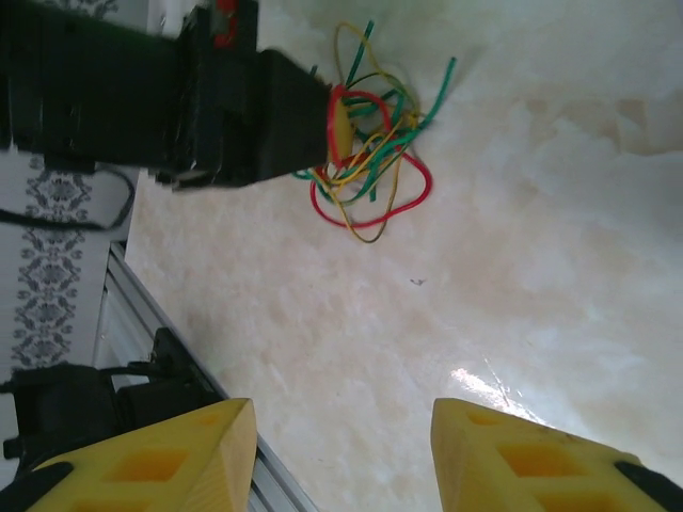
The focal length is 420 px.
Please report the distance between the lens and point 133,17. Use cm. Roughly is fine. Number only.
51
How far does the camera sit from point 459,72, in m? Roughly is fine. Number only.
0.21
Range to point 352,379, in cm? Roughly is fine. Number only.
26
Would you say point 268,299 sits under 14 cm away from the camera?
no
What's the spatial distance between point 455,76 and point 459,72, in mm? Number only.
3
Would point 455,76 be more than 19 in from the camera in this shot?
no
